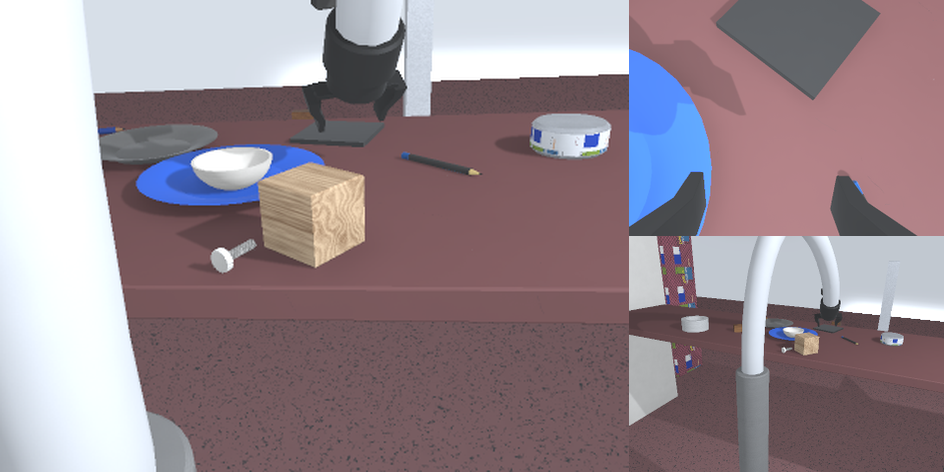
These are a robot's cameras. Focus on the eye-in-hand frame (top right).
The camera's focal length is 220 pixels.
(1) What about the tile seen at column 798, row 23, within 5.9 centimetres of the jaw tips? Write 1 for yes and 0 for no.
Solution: 0
